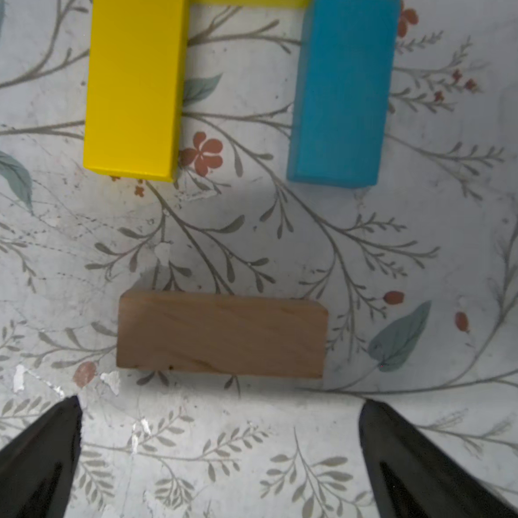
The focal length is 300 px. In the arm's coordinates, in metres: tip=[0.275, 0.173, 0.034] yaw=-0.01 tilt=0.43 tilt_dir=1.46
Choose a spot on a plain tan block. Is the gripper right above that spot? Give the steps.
Plain tan block: at (183, 331)
Where the gripper would land: (223, 378)
Gap right in the picture ≈ -0.014 m
Gap up in the picture ≈ 0.023 m
Picture right, in the arm's axes = (cos(yaw), sin(yaw)) = (cos(-0.01), sin(-0.01)) = (1.000, -0.010)
Picture up, in the arm's axes = (-sin(yaw), cos(yaw)) = (0.010, 1.000)
Move = gap right * picture right + gap up * picture up = -0.014 * (1.000, -0.010) + 0.023 * (0.010, 1.000) = (-0.014, 0.023) m
Target = tip + move = (0.275, 0.173) + (-0.014, 0.023) = (0.261, 0.196) m
Distance to move = sqrt((-0.014)^2 + 0.023^2) = 0.027 m
Lined up (within 0.02 m)? 0.027 >= 0.02, so no
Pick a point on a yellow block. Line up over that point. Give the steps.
Yellow block: at (139, 31)
Where the gripper would land: (223, 378)
Gap right in the picture ≈ -0.029 m
Gap up in the picture ≈ 0.117 m
Picture right, in the arm's axes = (cos(yaw), sin(yaw)) = (cos(-0.01), sin(-0.01)) = (1.000, -0.010)
Picture up, in the arm's axes = (-sin(yaw), cos(yaw)) = (0.010, 1.000)
Move = gap right * picture right + gap up * picture up = -0.029 * (1.000, -0.010) + 0.117 * (0.010, 1.000) = (-0.028, 0.117) m
Target = tip + move = (0.275, 0.173) + (-0.028, 0.117) = (0.247, 0.290) m
Distance to move = sqrt((-0.028)^2 + 0.117^2) = 0.120 m
Lined up before the move (within 0.02 m)? 0.120 >= 0.02, so no
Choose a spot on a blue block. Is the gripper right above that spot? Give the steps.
Blue block: at (351, 18)
Where the gripper would land: (223, 378)
Gap right in the picture ≈ 0.042 m
Gap up in the picture ≈ 0.124 m
Picture right, in the arm's axes = (cos(yaw), sin(yaw)) = (cos(-0.01), sin(-0.01)) = (1.000, -0.010)
Picture up, in the arm's axes = (-sin(yaw), cos(yaw)) = (0.010, 1.000)
Move = gap right * picture right + gap up * picture up = 0.042 * (1.000, -0.010) + 0.124 * (0.010, 1.000) = (0.043, 0.124) m
Target = tip + move = (0.275, 0.173) + (0.043, 0.124) = (0.318, 0.297) m
Distance to move = sqrt(0.043^2 + 0.124^2) = 0.131 m
Lined up (within 0.02 m)? 0.131 >= 0.02, so no
